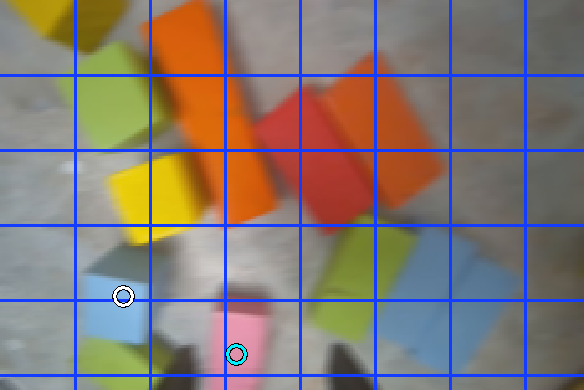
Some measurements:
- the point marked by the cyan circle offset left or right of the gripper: 1.5 centimetres to the left
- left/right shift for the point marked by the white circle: 6.4 centimetres to the left
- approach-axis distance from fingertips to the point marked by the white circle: 3.1 centimetres
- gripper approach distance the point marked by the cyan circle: 3.6 centimetres
